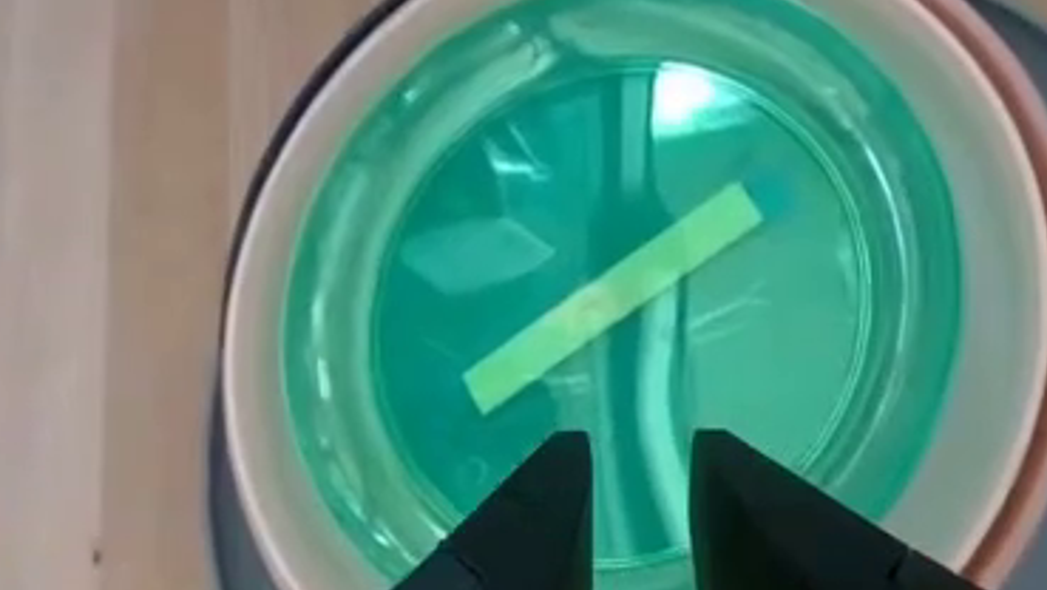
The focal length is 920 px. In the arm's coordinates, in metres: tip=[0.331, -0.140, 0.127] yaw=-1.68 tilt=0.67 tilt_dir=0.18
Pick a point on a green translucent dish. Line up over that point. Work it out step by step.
Green translucent dish: pixel (489, 234)
Where the gripper would land: (710, 549)
Gap right in the picture ≈ -0.047 m
Gap up in the picture ≈ 0.074 m
Picture right, in the arm's axes = (cos(yaw), sin(yaw)) = (cos(-1.68), sin(-1.68)) = (-0.109, -0.994)
Picture up, in the arm's axes = (-sin(yaw), cos(yaw)) = (0.994, -0.109)
Move = gap right × picture right + gap up × picture up = -0.047 × (-0.109, -0.994) + 0.074 × (0.994, -0.109) = (0.079, 0.039) m
New position = tip + move = (0.331, -0.140) + (0.079, 0.039) = (0.410, -0.101) m
Distance to move = √(0.079² + 0.039²) = 0.088 m
Lined up before the move (within 0.02 m)? 0.088 ≥ 0.02, so no
